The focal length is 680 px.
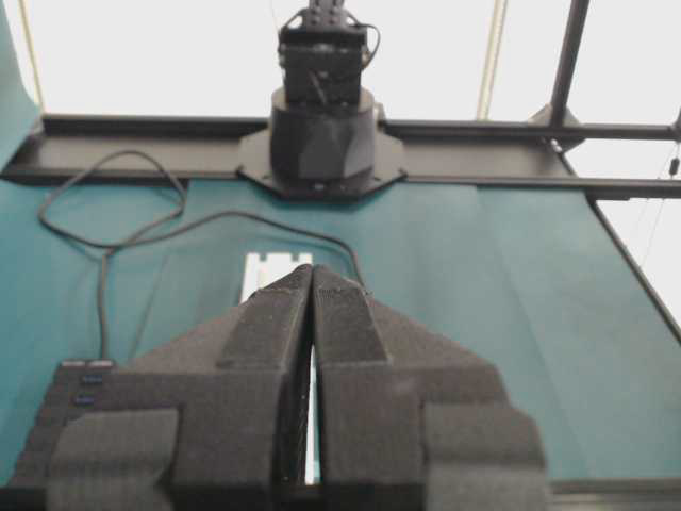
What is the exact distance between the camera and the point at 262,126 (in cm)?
93.6

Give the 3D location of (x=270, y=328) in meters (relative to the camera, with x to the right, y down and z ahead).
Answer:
(-0.009, 0.012, 0.106)

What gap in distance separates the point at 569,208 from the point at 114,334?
1.709 feet

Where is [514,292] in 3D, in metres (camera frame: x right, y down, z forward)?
(0.178, 0.038, 0.642)

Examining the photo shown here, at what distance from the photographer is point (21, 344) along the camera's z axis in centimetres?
56.6

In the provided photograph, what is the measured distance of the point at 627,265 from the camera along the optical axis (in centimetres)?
68.6

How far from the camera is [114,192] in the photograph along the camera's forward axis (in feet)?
2.60

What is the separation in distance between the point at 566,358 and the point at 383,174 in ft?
1.10

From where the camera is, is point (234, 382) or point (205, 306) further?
point (205, 306)

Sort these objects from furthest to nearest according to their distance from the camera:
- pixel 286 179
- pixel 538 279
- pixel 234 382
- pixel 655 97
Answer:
pixel 655 97, pixel 286 179, pixel 538 279, pixel 234 382

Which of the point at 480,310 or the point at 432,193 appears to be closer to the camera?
the point at 480,310

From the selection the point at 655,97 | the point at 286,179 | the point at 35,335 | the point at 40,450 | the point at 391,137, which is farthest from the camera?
the point at 655,97

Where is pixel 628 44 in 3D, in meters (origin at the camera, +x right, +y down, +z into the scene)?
(0.453, -0.312, 1.013)

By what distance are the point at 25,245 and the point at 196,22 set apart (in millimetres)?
493

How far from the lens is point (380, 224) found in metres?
0.74

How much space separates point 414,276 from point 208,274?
0.20 m

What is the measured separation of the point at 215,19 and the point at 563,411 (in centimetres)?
78.2

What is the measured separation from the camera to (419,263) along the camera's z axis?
2.226 ft

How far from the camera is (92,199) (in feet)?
2.55

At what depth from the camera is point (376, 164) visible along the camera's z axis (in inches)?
32.75

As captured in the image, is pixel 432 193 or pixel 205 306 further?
pixel 432 193

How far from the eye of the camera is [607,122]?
3.296ft

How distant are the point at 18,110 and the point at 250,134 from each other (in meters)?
0.30
